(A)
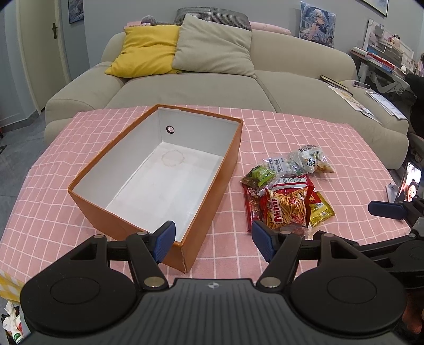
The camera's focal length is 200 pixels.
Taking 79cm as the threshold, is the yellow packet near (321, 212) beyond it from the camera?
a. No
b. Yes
a
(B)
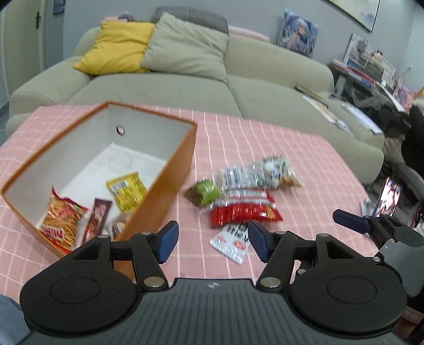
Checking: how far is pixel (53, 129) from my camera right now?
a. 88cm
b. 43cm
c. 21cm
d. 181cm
b
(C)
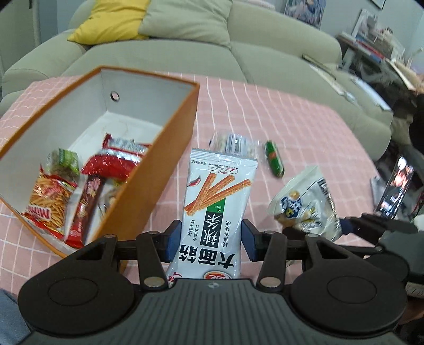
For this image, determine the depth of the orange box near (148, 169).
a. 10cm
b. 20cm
b
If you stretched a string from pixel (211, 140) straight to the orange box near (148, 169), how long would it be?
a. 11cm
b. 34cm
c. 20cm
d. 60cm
c
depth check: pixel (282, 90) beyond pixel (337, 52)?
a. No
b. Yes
a
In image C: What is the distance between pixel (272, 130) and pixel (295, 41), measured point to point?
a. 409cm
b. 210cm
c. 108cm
c
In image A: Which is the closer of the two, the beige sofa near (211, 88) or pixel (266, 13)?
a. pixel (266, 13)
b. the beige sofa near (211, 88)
b
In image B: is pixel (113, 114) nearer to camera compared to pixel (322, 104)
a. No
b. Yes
b
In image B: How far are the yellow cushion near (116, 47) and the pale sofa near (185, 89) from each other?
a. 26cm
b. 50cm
b
